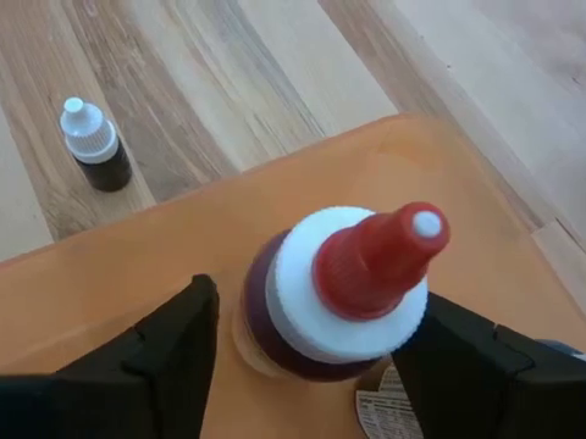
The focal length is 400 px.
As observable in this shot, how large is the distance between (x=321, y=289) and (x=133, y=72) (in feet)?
0.567

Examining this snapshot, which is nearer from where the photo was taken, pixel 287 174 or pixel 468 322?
pixel 468 322

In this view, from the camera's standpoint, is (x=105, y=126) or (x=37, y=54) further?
(x=37, y=54)

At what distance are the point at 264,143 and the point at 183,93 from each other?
0.155 feet

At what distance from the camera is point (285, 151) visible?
0.625 feet

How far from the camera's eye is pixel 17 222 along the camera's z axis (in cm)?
15.4

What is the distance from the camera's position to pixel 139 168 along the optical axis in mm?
173

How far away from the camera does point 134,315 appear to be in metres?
0.151

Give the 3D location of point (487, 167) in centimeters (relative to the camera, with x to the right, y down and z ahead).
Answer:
(9.8, -2.6, 20.9)

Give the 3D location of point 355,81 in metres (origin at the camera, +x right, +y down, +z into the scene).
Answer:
(0.033, -0.074, 0.214)

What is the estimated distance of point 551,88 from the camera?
0.238 metres

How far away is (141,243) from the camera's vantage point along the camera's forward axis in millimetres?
161

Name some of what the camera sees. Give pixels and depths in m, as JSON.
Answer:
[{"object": "red-topped food coloring bottle", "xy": [341, 293], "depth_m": 0.062}]

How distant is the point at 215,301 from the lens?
0.321ft

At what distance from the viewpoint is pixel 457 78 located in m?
0.228

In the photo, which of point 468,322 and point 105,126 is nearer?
point 468,322

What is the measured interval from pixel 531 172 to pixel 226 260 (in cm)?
16.3

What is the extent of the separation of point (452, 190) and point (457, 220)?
0.015m
